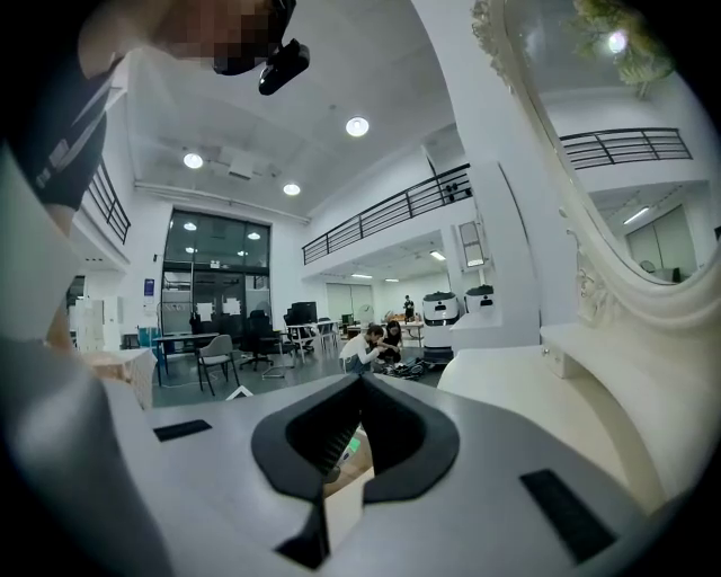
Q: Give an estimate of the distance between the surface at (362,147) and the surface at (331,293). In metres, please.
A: about 5.184 m
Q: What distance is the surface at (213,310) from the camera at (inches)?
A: about 157.6 in
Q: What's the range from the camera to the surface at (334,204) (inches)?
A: about 215.5 in
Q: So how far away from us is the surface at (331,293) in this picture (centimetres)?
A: about 681.9 cm
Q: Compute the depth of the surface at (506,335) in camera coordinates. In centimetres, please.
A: about 86.5 cm
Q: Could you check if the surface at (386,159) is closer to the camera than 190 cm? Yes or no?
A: no
